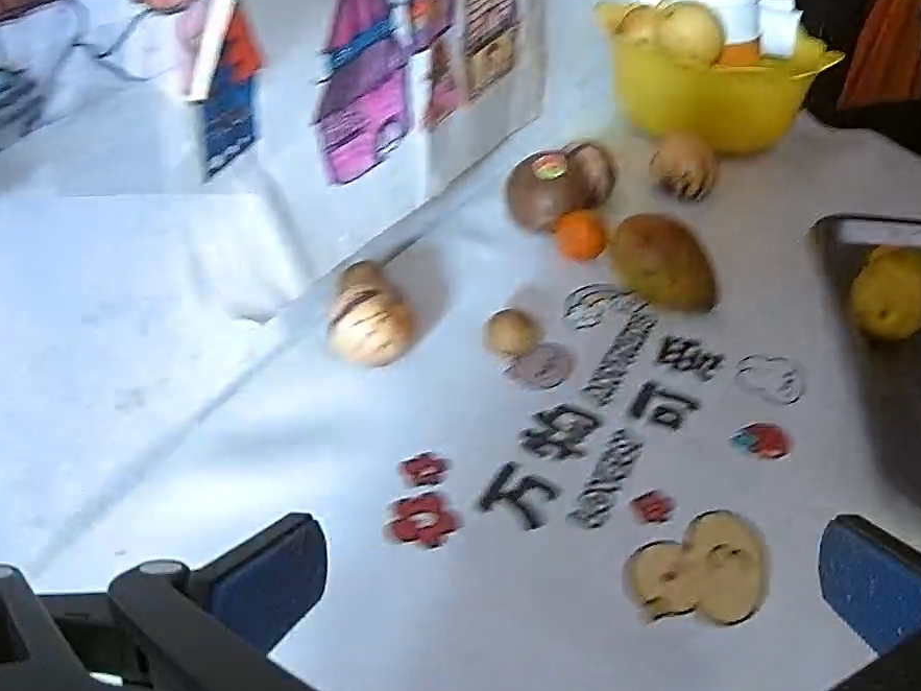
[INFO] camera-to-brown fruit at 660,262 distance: 462 millimeters
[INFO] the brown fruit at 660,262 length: 74 millimeters
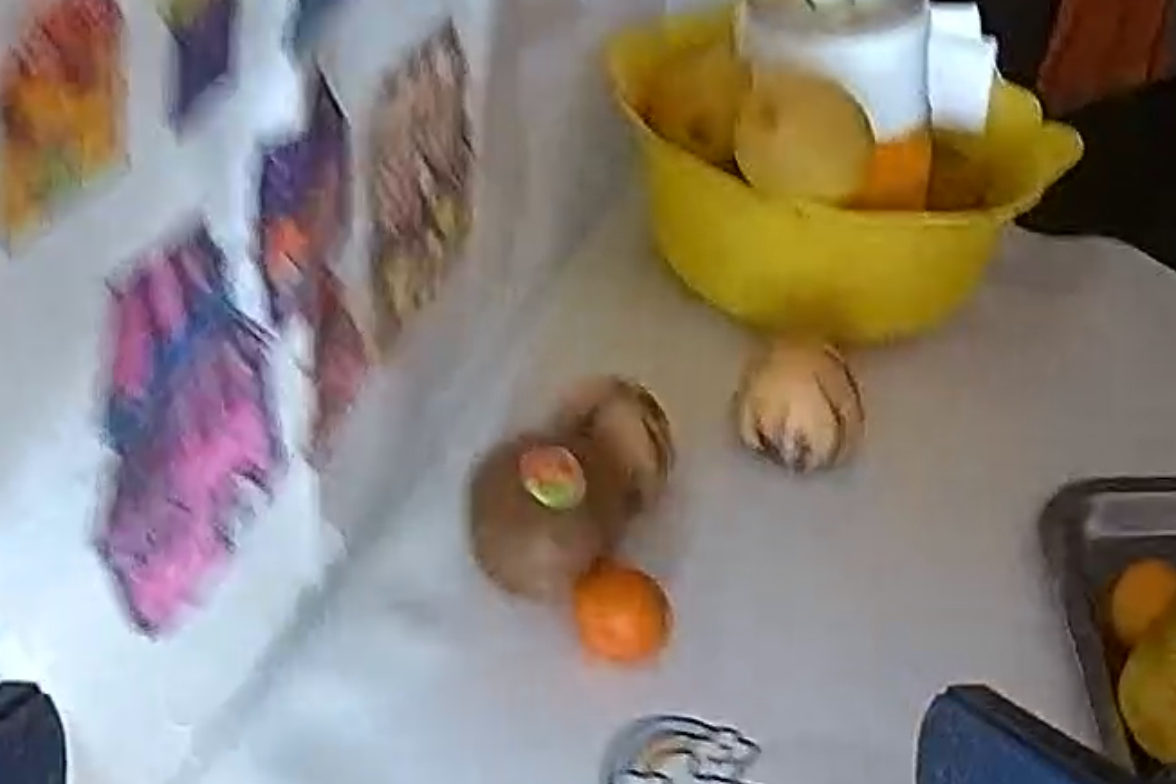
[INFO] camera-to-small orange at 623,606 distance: 450 millimeters
